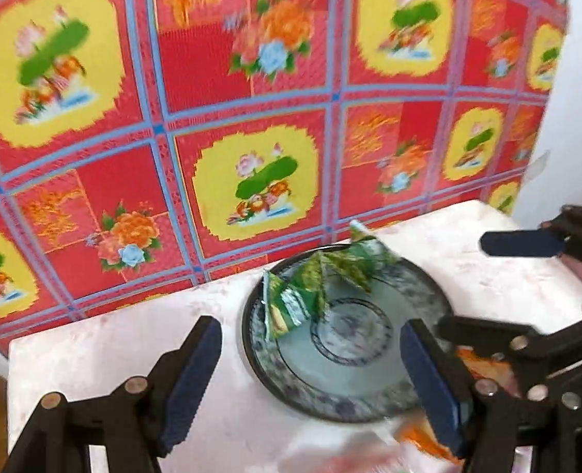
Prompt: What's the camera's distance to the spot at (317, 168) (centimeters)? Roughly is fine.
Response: 29

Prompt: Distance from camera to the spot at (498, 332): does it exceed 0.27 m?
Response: Nope

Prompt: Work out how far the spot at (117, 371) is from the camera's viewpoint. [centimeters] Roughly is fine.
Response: 22

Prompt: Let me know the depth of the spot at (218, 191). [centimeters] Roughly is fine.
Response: 26

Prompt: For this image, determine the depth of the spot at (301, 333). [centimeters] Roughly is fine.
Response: 25

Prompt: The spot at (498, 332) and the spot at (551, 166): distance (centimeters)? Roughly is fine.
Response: 65

